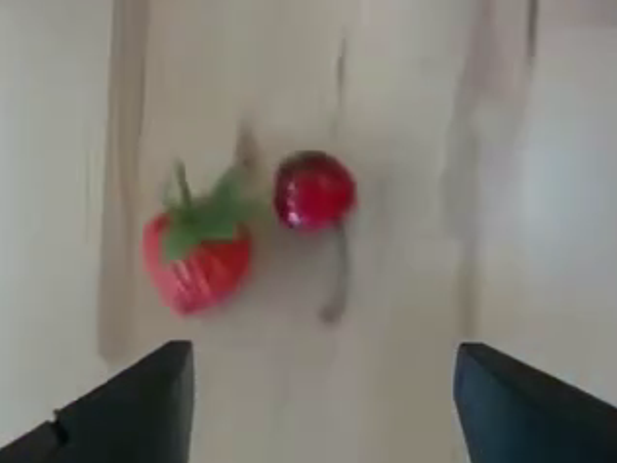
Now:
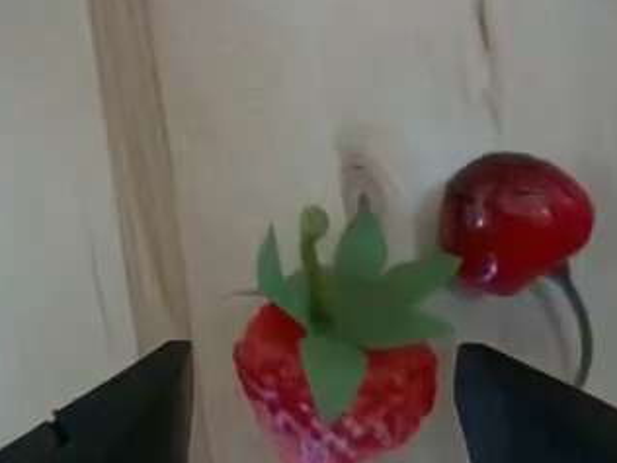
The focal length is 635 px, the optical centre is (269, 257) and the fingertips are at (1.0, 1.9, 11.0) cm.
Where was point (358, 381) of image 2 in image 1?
[194, 258]
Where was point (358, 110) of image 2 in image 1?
[255, 102]
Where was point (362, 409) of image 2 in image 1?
[196, 274]
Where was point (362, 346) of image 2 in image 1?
[201, 239]
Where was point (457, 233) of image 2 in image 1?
[277, 189]
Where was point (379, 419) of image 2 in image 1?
[205, 281]
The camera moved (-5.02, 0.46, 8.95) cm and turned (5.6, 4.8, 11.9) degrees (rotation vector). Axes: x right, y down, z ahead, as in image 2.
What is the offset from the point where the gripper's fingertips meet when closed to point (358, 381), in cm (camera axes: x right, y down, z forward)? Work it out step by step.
In image 1: (194, 258)
Lens distortion: small
Corrected for the turn = (194, 258) rotated by (-5.6, -4.8, -11.9) degrees = (147, 342)
Parallax in x = 147 - 358 = -211 px
Pixels from centre = 147 - 269 = -122 px
Depth = (focal length × move right - pixels from centre × move ahead) / parallax = (635 × (-5.02) - (-122) × 8.95) / (-211) = (-3187.7 - (-1091.9)) / (-211) = -2095.8 / (-211) = 9.9 cm
Right of the camera = (x - centre x) × depth / focal length = (358 - 269) × 9.9 / 635 = 1.4 cm
Down from the camera = (y - centre y) × depth / focal length = (381 - 257) × 9.9 / 635 = 1.9 cm
From the fingertips = (right, down, depth) - fingertips = (1.4, 1.9, 9.9) - (1.0, 1.9, 11.0) = (0.4, 0.0, -1.1) cm
Would the fingertips close on that exact spot? yes
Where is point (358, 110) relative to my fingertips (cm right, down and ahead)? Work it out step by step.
In image 1: (255, 102)
Lens distortion: small
Corrected for the turn = (255, 102) rotated by (-5.6, -4.8, -11.9) degrees = (178, 177)
Parallax in x = 178 - 358 = -180 px
Pixels from centre = 178 - 269 = -91 px
Depth = (focal length × move right - pixels from centre × move ahead) / parallax = (635 × (-5.02) - (-91) × 8.95) / (-180) = (-3187.7 - (-814.45)) / (-180) = -2373.25 / (-180) = 13.2 cm
Right of the camera = (x - centre x) × depth / focal length = (358 - 269) × 13.2 / 635 = 1.9 cm
Down from the camera = (y - centre y) × depth / focal length = (110 - 257) × 13.2 / 635 = -3.1 cm
From the fingertips = (right, down, depth) - fingertips = (1.9, -3.1, 13.2) - (1.0, 1.9, 11.0) = (0.9, -5.0, 2.2) cm
Would the fingertips close on that exact spot? no
